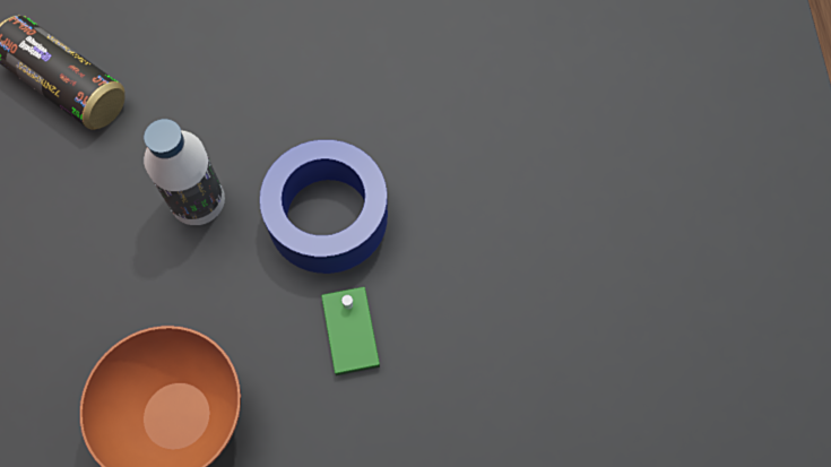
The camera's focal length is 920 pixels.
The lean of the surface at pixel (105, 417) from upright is 32 degrees.
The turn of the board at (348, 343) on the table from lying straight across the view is 79 degrees.
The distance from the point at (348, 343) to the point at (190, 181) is 0.197 metres.
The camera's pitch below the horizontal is 69 degrees.
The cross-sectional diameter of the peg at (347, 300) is 0.009 metres.
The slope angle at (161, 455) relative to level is 44 degrees.
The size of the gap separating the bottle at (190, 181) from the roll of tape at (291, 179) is 0.043 metres.
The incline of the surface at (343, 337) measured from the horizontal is 0 degrees.
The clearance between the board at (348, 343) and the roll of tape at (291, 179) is 0.022 metres.
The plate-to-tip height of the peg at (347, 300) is 0.014 metres.
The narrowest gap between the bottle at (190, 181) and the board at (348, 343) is 0.131 metres.
